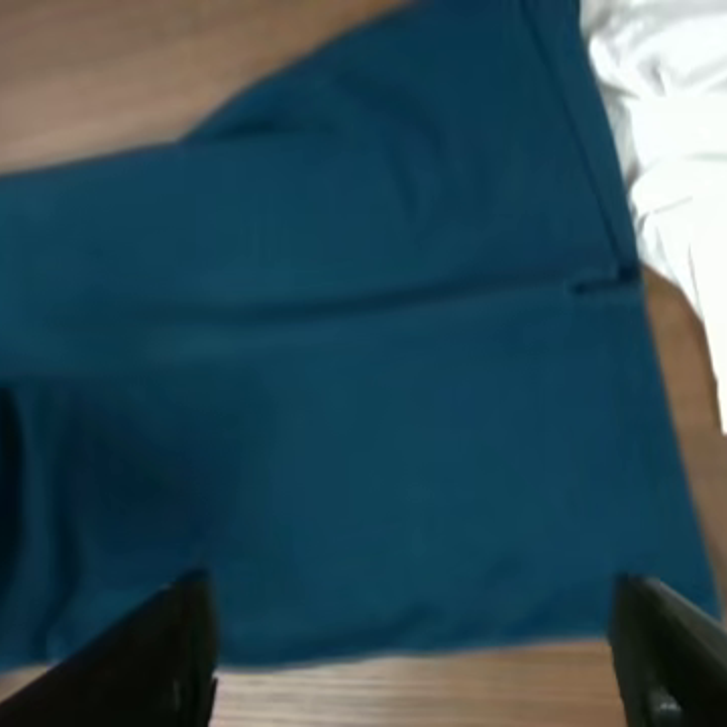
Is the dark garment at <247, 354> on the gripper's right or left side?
Left.
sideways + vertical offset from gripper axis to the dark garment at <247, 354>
0.108 m left, 0.085 m down.
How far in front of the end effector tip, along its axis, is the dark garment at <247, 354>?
About 0.279 m.
